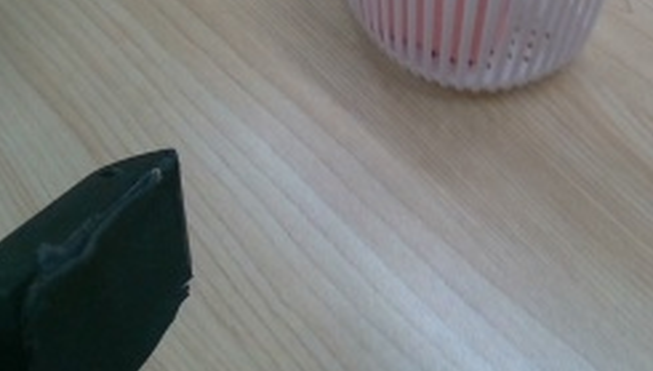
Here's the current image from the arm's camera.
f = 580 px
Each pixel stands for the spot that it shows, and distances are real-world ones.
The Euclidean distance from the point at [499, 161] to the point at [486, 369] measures 0.080 metres.
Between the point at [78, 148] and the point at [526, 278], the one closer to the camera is the point at [526, 278].
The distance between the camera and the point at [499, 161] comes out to 0.224 metres.
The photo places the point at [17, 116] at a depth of 0.262 metres.
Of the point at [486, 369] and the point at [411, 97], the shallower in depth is the point at [486, 369].
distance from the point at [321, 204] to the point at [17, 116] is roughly 0.138 metres
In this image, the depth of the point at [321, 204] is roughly 0.225 metres.
